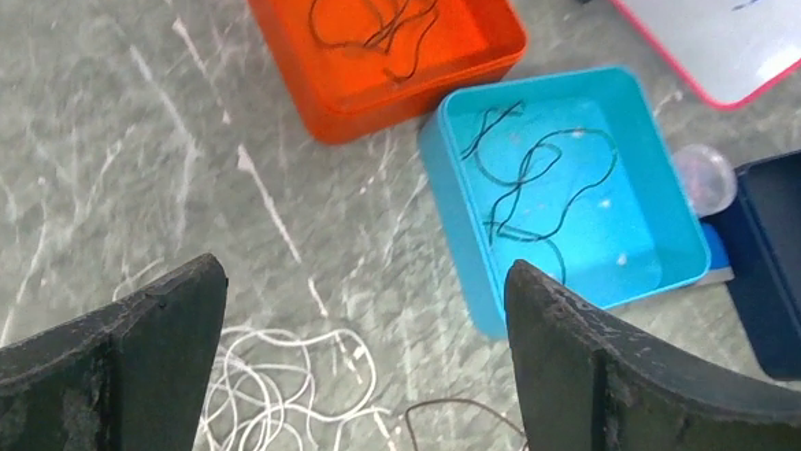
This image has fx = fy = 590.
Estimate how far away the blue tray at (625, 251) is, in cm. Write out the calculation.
Actual size ≈ 19.4 cm
Edge pixels: (444, 226), (668, 158)
Size in the image = √((668 - 444)² + (226 - 158)²) = 234 px
Depth = focal length × actual size / size in the image = 590 × 19.4 / 234 = 48.9 cm
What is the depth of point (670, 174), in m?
0.473
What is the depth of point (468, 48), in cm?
52.1
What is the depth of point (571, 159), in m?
0.514
